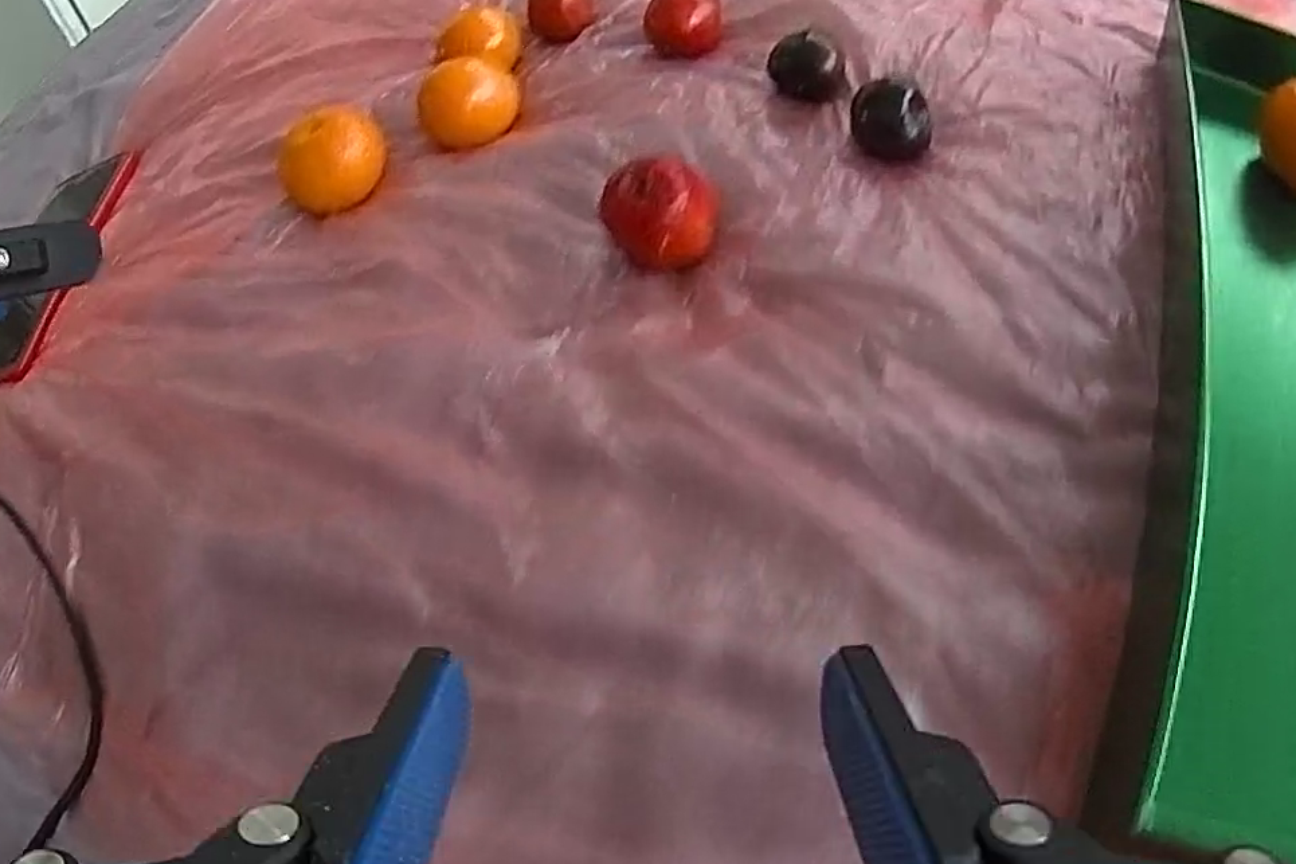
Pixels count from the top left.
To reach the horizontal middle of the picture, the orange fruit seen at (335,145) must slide right.
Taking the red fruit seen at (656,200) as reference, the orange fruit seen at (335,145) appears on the left side in the photo.
